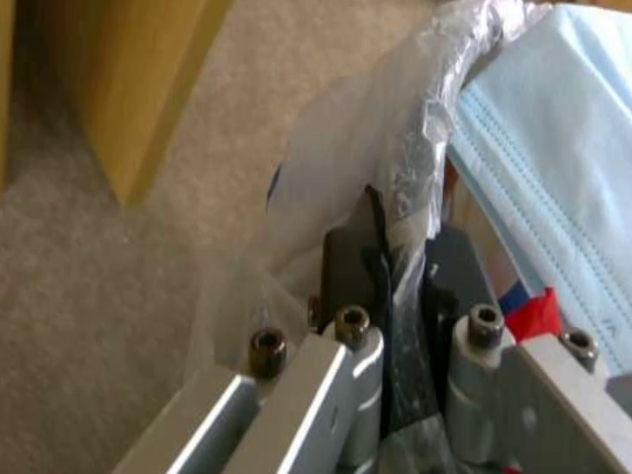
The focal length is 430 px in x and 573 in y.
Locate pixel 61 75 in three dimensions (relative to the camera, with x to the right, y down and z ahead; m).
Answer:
(-0.245, -0.118, 0.425)

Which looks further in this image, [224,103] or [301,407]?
[224,103]

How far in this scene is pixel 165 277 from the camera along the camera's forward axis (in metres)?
0.433

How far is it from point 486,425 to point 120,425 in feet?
1.169

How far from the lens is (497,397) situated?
0.086 meters

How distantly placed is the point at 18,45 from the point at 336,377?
1.565ft

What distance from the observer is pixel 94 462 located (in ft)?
1.154

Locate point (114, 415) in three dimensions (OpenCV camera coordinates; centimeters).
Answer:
(-16.8, 11.2, 37.0)

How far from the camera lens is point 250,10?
0.625 meters

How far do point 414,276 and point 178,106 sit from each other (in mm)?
288

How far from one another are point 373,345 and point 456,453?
30mm

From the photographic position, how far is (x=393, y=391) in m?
0.102

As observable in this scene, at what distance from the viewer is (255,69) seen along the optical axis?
0.592 m

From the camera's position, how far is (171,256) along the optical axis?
0.443 meters

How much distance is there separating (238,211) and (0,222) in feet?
0.718

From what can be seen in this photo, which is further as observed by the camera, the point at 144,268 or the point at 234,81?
the point at 234,81

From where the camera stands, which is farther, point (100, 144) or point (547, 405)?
point (100, 144)

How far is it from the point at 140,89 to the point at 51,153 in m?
0.126

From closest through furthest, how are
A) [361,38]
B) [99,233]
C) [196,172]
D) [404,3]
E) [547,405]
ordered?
[547,405] < [99,233] < [196,172] < [361,38] < [404,3]

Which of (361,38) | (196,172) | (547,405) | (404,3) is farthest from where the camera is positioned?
(404,3)

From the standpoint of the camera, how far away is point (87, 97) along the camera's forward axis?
404 mm

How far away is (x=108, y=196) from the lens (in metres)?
0.425

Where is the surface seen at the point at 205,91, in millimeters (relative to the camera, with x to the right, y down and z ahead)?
(-136, -136, 535)
